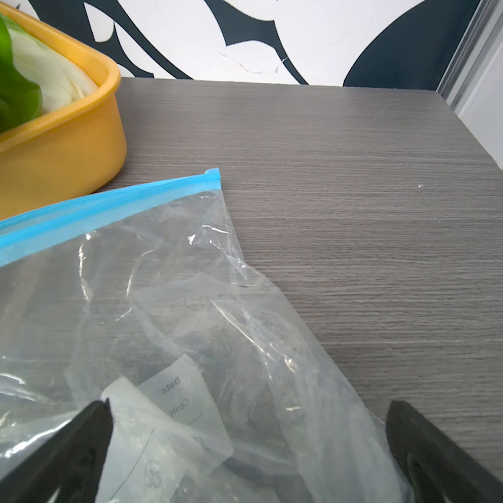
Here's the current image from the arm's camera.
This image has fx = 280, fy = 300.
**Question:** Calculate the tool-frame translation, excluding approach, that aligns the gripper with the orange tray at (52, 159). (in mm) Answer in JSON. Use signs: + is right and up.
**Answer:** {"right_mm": -139, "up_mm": 56}

